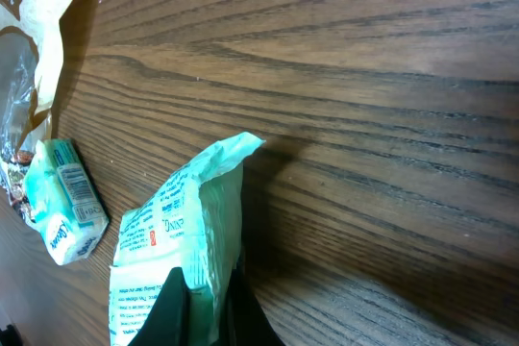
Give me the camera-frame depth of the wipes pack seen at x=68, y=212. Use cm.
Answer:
Estimated at 19.2 centimeters.
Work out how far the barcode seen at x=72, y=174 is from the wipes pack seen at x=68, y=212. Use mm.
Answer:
Roughly 29 millimeters in a straight line.
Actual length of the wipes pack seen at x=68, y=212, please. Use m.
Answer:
Approximately 0.080 meters.
